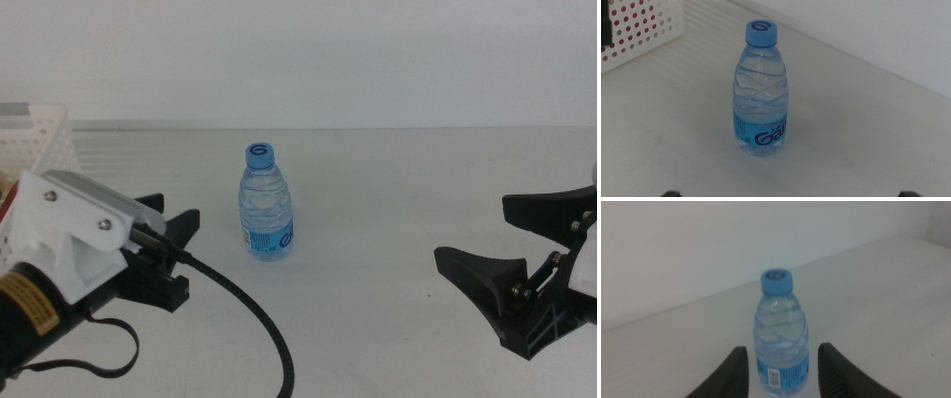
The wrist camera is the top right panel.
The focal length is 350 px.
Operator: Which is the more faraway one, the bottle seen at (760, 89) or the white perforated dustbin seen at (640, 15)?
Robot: The white perforated dustbin.
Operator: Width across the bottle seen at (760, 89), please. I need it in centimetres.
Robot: 6.0 cm.
